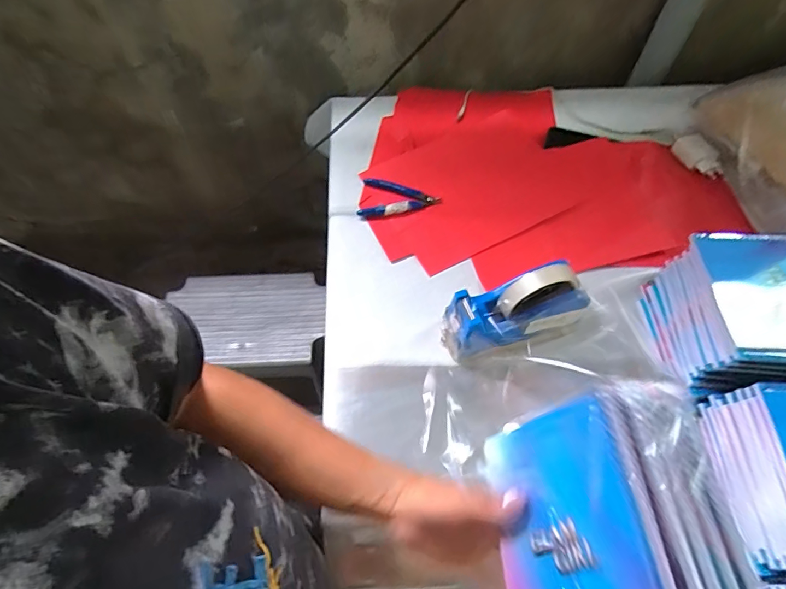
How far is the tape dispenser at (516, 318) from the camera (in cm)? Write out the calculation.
Opposite edges: (441, 340), (588, 294)
Real span across the view ≈ 17.6 cm
Span in the image = sqrt((588 - 441)^2 + (340 - 294)^2) = 154 px
Focal length ≈ 440 px
Distance = focal length * real span / span in the image = 440 * 17.6 / 154 = 50.3 cm
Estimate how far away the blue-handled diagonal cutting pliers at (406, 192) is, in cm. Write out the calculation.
Opposite edges: (363, 184), (440, 199)
Real span across the view ≈ 11.5 cm
Span in the image = sqrt((440 - 363)^2 + (199 - 184)^2) = 78 px
Distance = focal length * real span / span in the image = 440 * 11.5 / 78 = 64.9 cm
